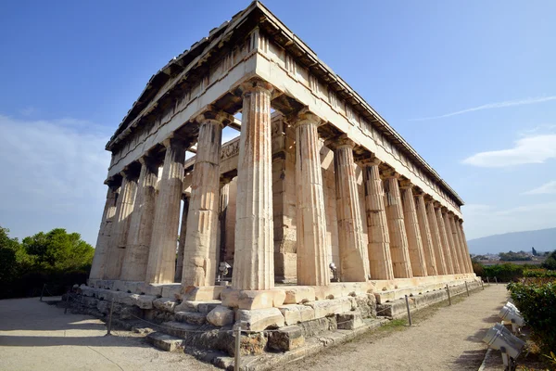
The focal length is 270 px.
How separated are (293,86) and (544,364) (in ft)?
29.0

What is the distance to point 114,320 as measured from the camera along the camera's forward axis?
8.55 meters

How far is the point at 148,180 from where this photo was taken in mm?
13180

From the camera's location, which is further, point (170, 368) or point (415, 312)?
point (415, 312)

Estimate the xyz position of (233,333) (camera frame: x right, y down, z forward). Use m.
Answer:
(-0.87, 2.93, 5.28)

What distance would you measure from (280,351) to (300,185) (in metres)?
5.10

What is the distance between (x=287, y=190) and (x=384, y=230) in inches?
195

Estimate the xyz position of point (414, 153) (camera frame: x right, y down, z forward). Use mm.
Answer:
(9268, -2168, 18078)

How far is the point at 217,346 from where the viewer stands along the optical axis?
218 inches

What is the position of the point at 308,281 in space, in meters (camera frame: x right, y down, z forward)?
(0.92, 2.93, 8.15)

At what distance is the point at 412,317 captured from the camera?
982 cm

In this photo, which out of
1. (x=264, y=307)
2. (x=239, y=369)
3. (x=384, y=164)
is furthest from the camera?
(x=384, y=164)

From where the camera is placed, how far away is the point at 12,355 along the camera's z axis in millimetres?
5523

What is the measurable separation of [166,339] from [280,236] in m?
6.25

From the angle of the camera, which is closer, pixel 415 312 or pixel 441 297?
pixel 415 312

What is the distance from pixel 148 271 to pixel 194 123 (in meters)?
5.91

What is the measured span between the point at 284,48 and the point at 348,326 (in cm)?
905

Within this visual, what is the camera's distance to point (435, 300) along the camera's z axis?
13969mm

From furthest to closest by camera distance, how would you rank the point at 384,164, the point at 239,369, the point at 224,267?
1. the point at 384,164
2. the point at 224,267
3. the point at 239,369

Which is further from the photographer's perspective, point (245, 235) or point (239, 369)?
point (245, 235)

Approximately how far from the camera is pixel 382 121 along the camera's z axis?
46.5 feet

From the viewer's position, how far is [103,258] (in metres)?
15.2

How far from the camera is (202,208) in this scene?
8.56 m
